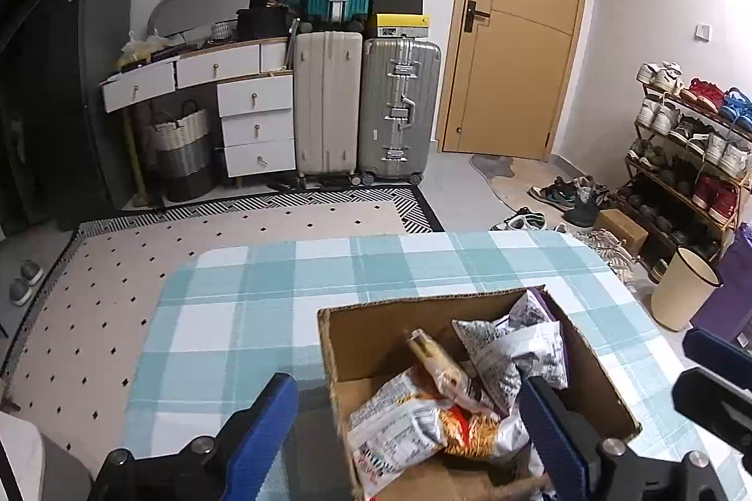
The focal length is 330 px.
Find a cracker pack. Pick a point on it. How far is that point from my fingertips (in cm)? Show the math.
Where the fingertips would meet: at (407, 375), depth ≈ 13.1 cm
Cracker pack: at (438, 365), depth ≈ 21.7 cm
Ahead = object depth - fingertip depth = 21.7 - 13.1 = 8.6 cm
Right of the fingertips ≈ 2.0 cm
Down from the fingertips ≈ 1.7 cm
Distance = sqrt(ahead^2 + right^2 + down^2) = sqrt(8.6^2 + 2.0^2 + 1.7^2) = 9.0 cm
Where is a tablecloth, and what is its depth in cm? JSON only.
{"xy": [246, 322], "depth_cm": 33.9}
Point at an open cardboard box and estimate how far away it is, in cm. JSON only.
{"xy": [604, 376], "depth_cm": 21.1}
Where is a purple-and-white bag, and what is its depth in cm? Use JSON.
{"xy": [518, 344], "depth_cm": 22.1}
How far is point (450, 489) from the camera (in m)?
0.229
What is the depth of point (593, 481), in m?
0.061
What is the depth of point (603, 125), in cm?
168.1
